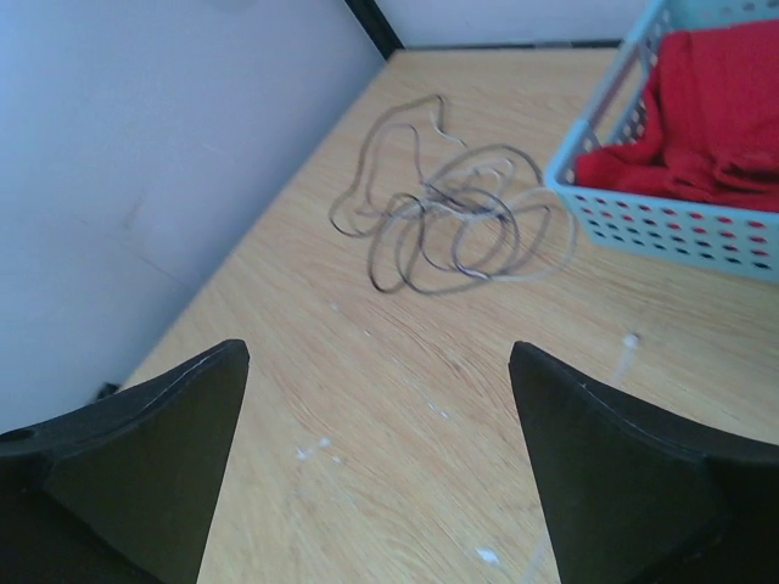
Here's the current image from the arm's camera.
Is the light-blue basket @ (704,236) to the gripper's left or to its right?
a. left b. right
b
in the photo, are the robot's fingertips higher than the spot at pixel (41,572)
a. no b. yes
b
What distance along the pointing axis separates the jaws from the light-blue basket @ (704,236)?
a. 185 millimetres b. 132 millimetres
b
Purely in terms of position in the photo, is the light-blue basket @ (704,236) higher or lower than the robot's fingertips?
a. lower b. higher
b
